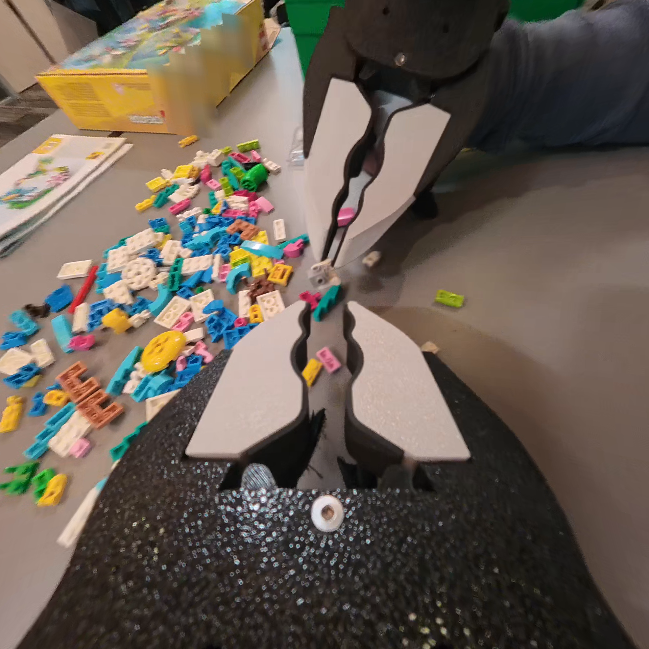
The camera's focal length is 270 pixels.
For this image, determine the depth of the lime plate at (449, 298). 18.0 cm.
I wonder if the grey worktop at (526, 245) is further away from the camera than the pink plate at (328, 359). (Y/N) Y.
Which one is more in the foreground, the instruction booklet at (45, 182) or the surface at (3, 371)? The surface at (3, 371).
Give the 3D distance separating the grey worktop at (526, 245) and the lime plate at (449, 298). 7.9 cm.
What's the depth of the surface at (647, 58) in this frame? 18.9 cm.
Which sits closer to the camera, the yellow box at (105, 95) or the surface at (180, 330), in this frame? The surface at (180, 330).
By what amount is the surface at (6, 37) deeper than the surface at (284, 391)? 236.3 cm.
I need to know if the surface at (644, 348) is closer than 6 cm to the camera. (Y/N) N.
